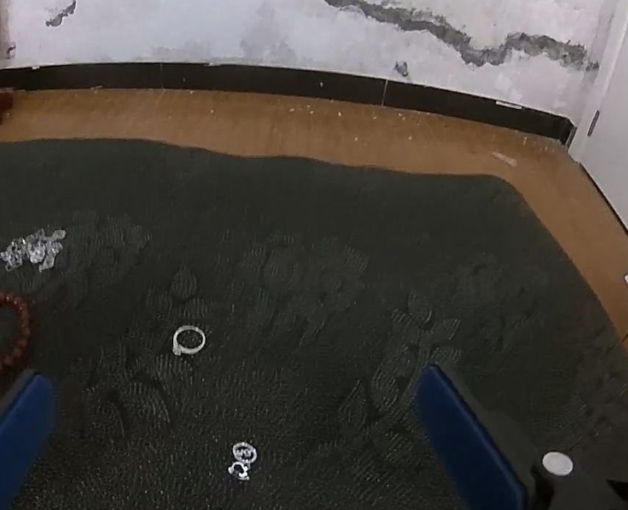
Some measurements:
Input: camera to pixel (463,473) distance pls
Output: 0.09 metres.
Input: Is the earring near (241,461) set back farther from the camera than pixel (96,60)? Reply YES or NO.
Output: NO.
Input: Pixel (376,84) and the earring near (241,461): distance?
Output: 1.46 metres.
Input: What's the camera depth reading for pixel (599,327)?
Output: 0.32 metres.
Input: Depth reading at pixel (547,221)?
Output: 1.19 metres.
Input: What's the camera's distance to pixel (376,84)?
Output: 1.47 metres.
Input: Can you tell how far pixel (105,27) is from the camera?
Output: 1.27 metres.
Input: What's the distance to pixel (12,45) from the camera position?
Output: 1.26 metres.
